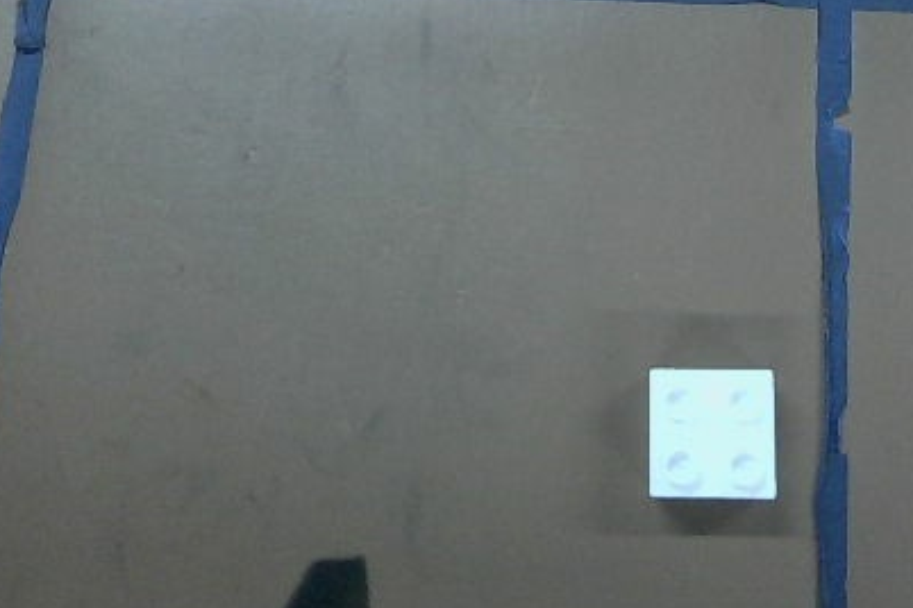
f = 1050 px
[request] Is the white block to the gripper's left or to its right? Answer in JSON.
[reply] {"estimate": "right"}
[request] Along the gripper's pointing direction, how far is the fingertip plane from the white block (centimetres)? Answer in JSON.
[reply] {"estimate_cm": 10.6}
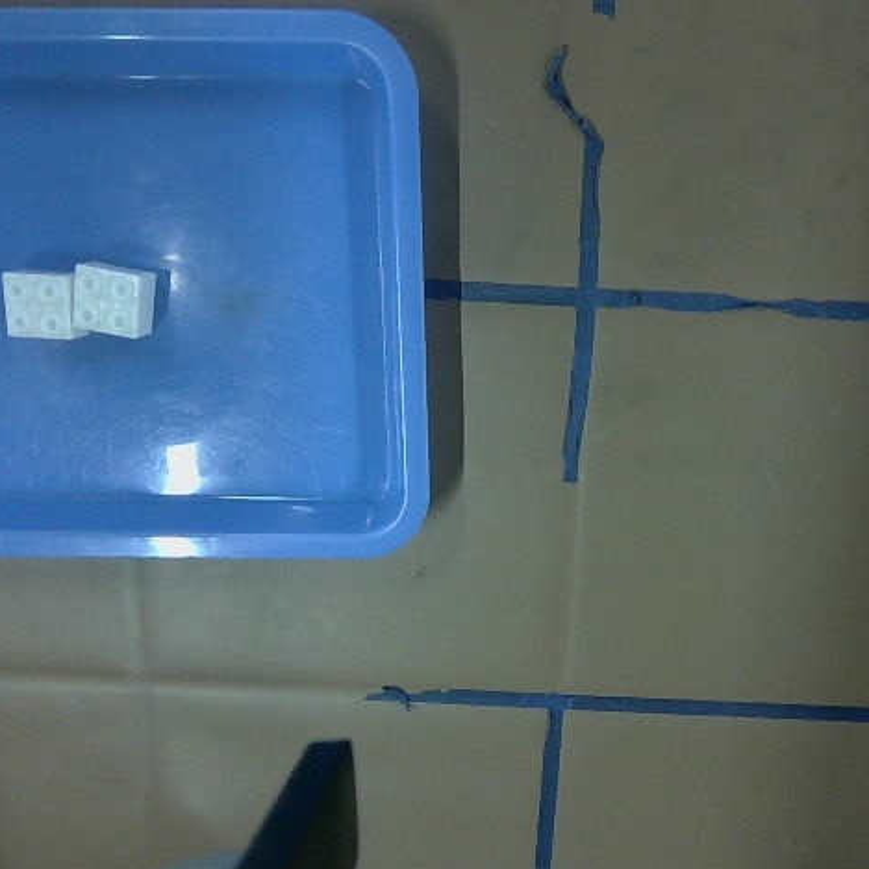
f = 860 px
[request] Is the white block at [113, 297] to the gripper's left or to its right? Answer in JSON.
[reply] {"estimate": "left"}
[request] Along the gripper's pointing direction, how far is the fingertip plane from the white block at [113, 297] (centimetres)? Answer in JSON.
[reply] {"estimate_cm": 27.6}
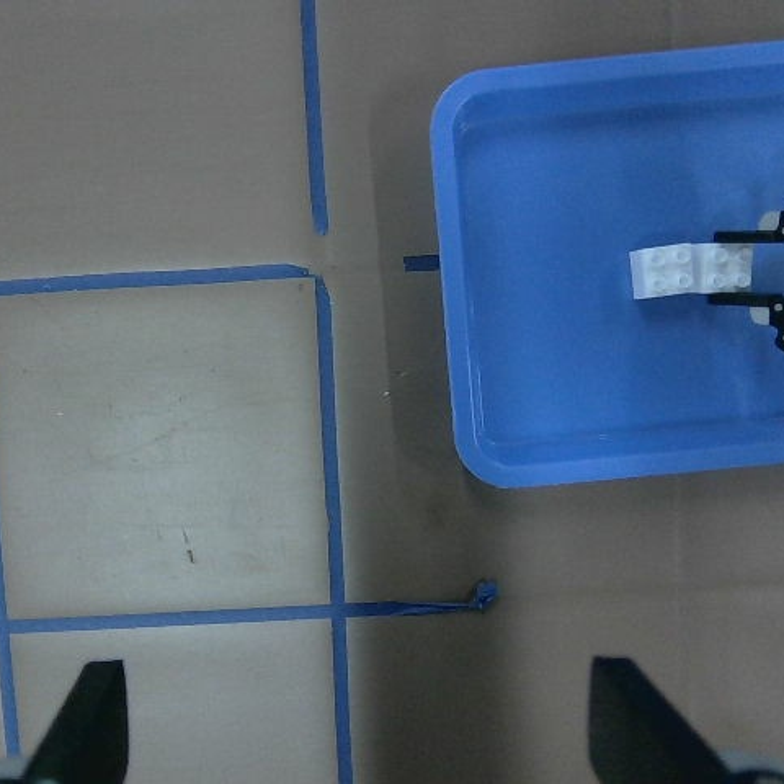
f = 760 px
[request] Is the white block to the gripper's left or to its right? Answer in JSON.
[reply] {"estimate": "right"}
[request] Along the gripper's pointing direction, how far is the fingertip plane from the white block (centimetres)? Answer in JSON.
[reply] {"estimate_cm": 34.0}
